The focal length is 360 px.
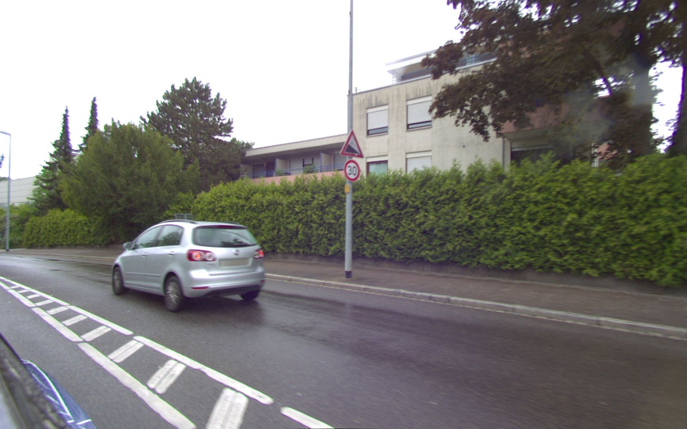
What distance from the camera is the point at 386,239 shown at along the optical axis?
35.1ft

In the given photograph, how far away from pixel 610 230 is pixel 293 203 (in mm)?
9560

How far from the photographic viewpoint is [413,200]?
1017 cm

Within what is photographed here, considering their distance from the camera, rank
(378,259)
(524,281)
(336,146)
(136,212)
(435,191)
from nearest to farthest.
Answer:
(524,281) → (435,191) → (378,259) → (136,212) → (336,146)

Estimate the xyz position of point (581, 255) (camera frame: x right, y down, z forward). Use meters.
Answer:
(5.30, 0.90, 7.79)

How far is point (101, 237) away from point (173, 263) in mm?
24040

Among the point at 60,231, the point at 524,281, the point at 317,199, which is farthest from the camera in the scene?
the point at 60,231

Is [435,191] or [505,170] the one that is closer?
[505,170]

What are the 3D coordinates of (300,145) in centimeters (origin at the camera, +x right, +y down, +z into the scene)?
(-283, -497, 2700)

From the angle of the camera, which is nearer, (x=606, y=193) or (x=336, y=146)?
(x=606, y=193)

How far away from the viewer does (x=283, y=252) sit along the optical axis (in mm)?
6419

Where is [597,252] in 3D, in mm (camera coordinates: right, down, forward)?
(5507, 803, 7587)

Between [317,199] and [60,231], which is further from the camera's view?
[60,231]

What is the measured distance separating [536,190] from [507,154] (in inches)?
332

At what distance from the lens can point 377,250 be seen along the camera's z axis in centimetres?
1111

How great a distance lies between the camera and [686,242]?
648 centimetres

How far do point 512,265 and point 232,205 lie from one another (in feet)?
38.3

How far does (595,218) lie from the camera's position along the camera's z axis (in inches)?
295

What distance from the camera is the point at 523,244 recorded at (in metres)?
8.47

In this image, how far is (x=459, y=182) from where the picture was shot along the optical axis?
976cm

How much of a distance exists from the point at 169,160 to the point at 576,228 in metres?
21.5

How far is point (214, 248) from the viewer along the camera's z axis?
5530mm

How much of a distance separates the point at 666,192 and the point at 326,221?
28.5ft
